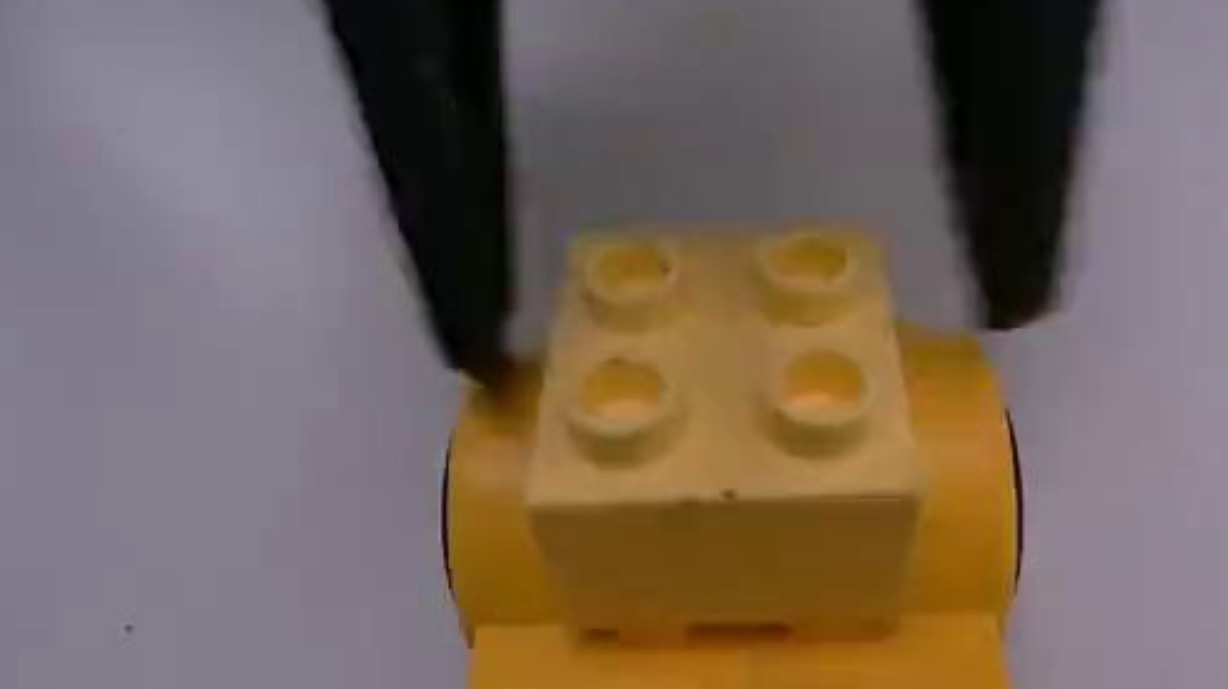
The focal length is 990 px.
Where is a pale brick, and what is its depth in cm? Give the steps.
Pixel: (728, 534)
Opposite edges: (538, 431), (912, 425)
Span in pixels = sqrt((912 - 538)^2 + (431 - 425)^2) = 374 px
Actual span ≈ 3.2 cm
Depth = focal length * actual span / span in pixels = 990 * 3.2 / 374 = 8.5 cm
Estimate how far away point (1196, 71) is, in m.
0.191
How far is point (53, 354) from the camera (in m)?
0.151
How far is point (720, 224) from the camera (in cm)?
16.5
